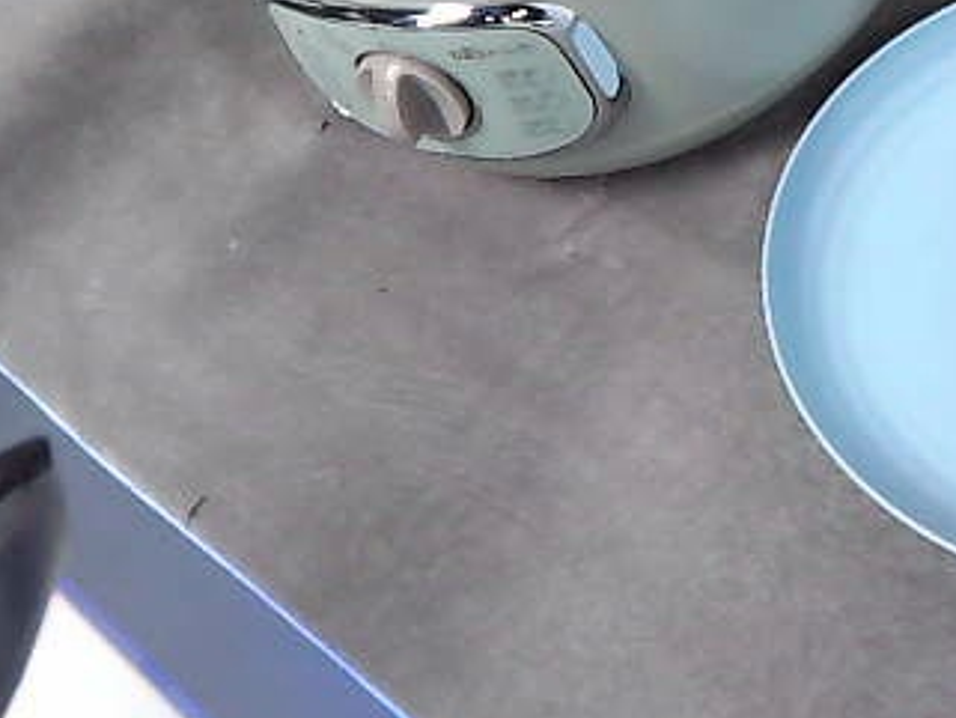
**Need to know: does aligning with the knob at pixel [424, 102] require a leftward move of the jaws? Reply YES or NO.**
YES.

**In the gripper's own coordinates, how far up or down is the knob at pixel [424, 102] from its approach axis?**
It's 4 cm down in the gripper's frame.

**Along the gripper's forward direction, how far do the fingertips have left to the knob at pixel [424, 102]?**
Roughly 28 cm ahead of the tips.

